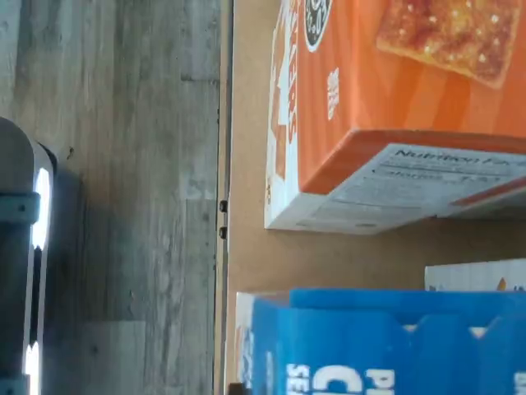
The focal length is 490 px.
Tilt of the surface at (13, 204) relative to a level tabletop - 8°
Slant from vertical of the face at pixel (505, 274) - 3°
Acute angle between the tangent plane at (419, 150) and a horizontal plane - 88°
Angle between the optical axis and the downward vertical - 11°
